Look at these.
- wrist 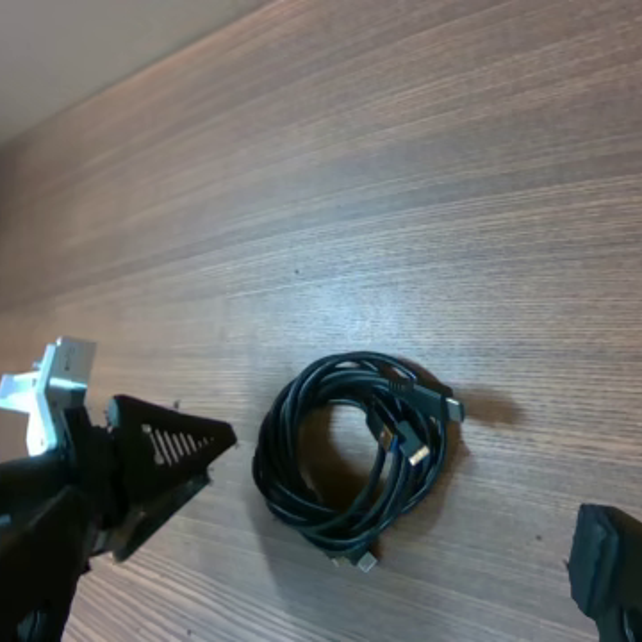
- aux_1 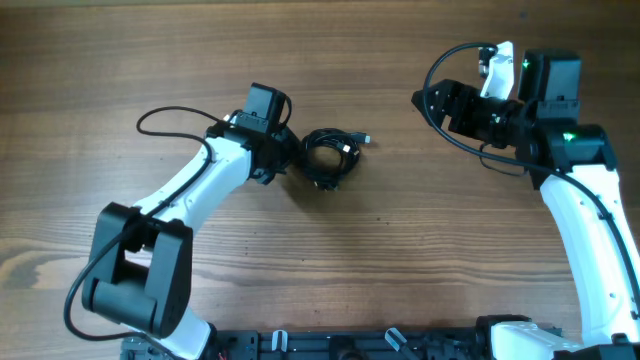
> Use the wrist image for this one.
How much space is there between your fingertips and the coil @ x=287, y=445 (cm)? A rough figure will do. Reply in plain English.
It's 30 centimetres.
